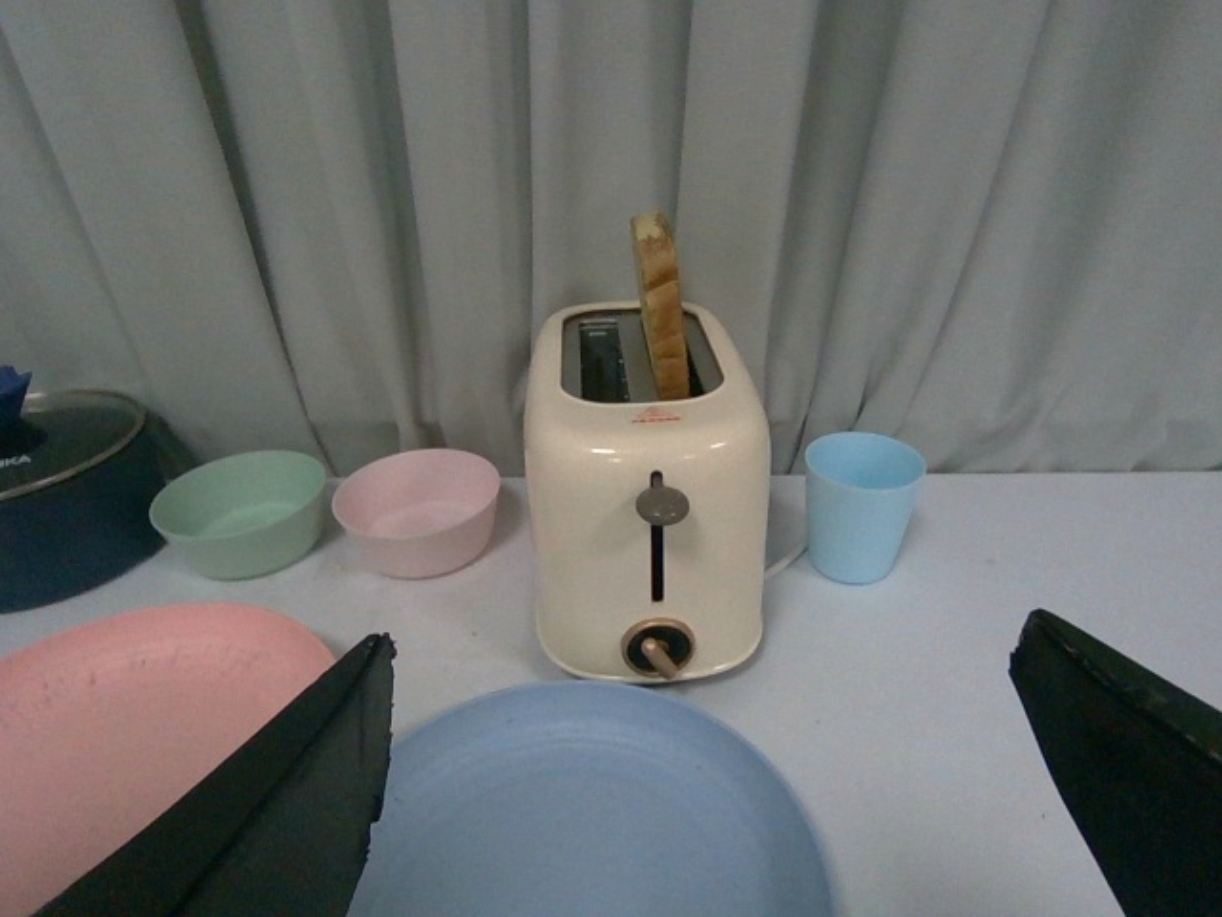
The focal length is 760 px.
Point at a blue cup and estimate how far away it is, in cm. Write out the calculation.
Position in the image: (863, 526)
Endpoints: (864, 432), (864, 583)
Apparent size = 583 - 432 = 151 px
Actual size ≈ 10.3 cm
Distance from the camera = focal length × actual size / apparent size = 760 × 10.3 / 151 = 51.8 cm
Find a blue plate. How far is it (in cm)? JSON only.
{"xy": [562, 797], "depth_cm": 36.9}
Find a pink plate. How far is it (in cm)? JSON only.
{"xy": [125, 707], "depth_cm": 42.6}
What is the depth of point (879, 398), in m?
0.580
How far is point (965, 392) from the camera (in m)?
0.580
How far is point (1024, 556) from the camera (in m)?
0.540
